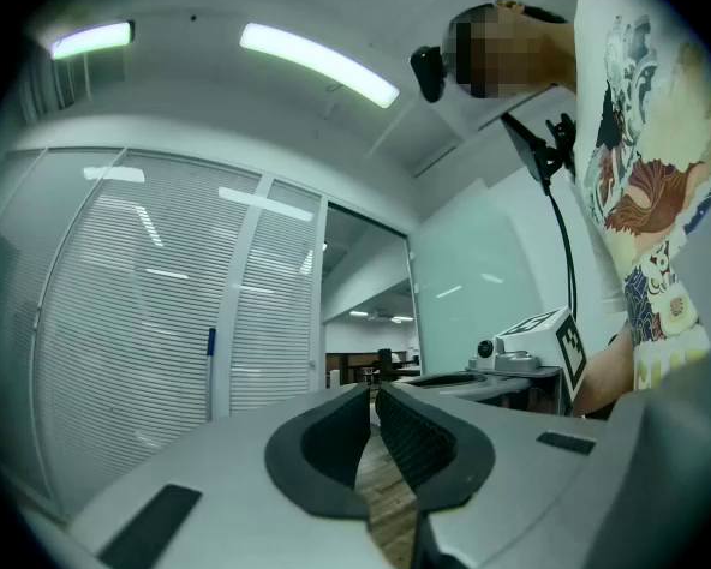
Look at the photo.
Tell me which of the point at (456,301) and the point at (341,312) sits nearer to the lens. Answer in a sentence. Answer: The closer one is the point at (456,301).
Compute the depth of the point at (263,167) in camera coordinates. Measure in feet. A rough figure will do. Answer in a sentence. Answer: The camera is 4 ft from the point at (263,167).
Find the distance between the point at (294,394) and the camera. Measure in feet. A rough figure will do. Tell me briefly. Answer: 3 ft from the camera.
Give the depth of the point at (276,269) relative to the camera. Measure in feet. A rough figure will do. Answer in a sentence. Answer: The camera is 4 ft from the point at (276,269).
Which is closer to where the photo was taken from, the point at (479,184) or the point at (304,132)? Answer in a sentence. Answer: The point at (479,184) sits closer.
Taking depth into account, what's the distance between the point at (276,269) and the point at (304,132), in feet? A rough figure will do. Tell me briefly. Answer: Straight line: 6 ft.
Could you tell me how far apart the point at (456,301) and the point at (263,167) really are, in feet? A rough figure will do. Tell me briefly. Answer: Estimated: 6 ft.
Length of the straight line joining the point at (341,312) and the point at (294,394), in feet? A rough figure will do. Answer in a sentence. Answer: They're about 10 ft apart.
